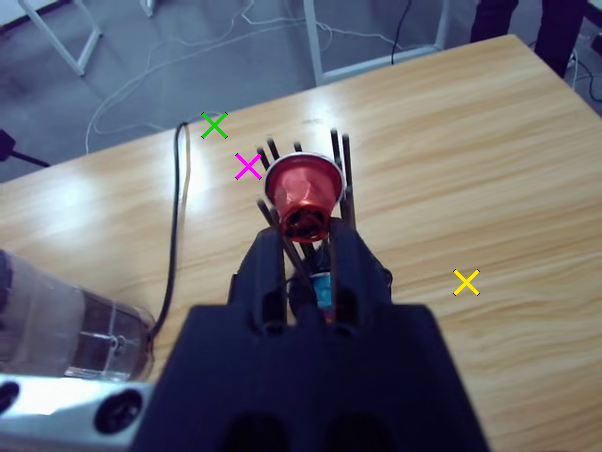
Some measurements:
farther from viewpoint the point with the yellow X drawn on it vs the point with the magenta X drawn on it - The point with the magenta X drawn on it
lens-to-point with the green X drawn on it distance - 48.0cm
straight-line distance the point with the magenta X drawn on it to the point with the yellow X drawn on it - 32.5cm
